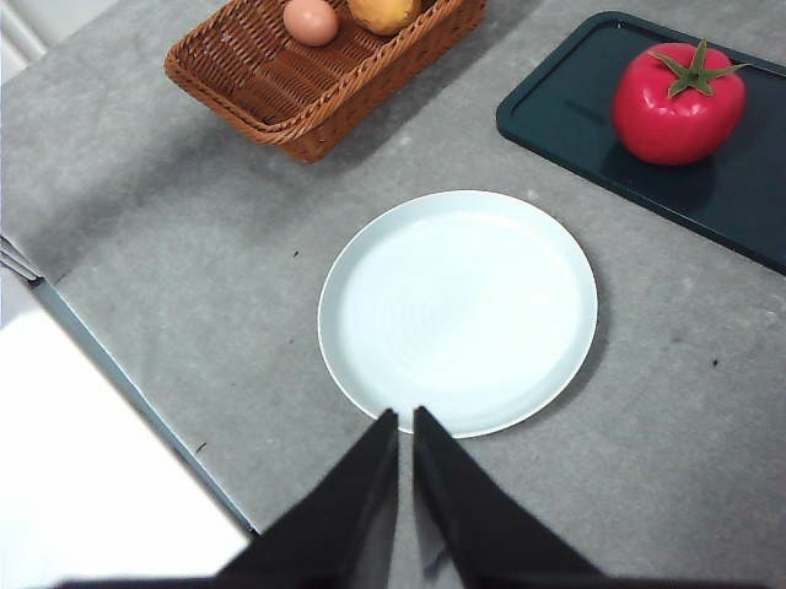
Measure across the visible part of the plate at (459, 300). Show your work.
Physical span ≈ 18.4 cm
Opposite edges: (318, 314), (596, 314)
Apparent span = 596 - 318 = 278 px
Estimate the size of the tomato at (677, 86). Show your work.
Physical span ≈ 7.9 cm
Opposite edges: (675, 43), (681, 163)
Apparent span = √((681 - 675)² + (163 - 43)²) = 120 px
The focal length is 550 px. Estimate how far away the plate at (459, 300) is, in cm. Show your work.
Distance = focal length · physical span / apparent span = 550 · 18.4 / 278 = 36.4 cm
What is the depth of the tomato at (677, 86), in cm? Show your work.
Distance = focal length · physical span / apparent span = 550 · 7.9 / 120 = 36.2 cm
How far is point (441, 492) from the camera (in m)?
0.085
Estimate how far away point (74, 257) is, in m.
0.490
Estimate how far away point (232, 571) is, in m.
0.068
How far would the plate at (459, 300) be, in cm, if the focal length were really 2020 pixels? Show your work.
Distance = focal length · physical span / apparent span = 2020 · 18.4 / 278 = 133.7 cm
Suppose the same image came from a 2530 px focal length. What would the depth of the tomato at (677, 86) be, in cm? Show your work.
Distance = focal length · physical span / apparent span = 2530 · 7.9 / 120 = 166.6 cm
